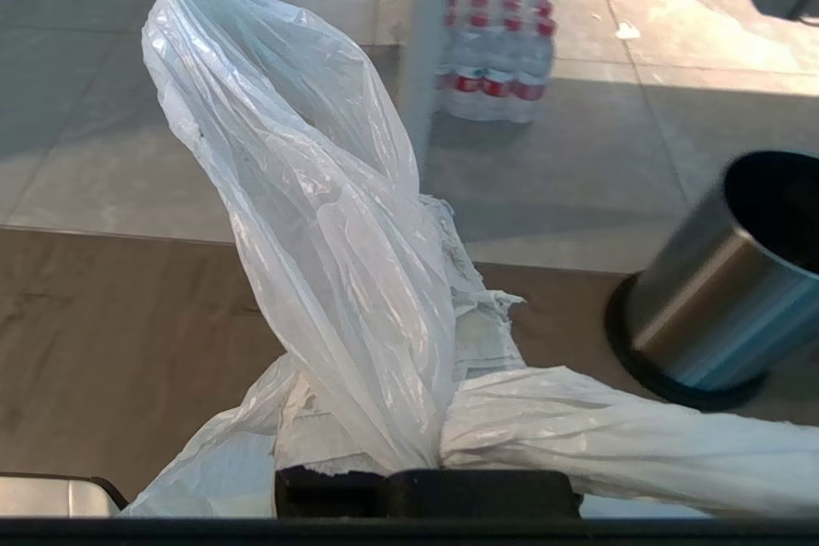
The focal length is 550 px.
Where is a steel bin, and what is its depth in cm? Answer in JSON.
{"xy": [747, 273], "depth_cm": 63.8}
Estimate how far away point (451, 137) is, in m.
1.122
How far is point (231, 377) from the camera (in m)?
0.790
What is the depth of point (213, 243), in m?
0.938
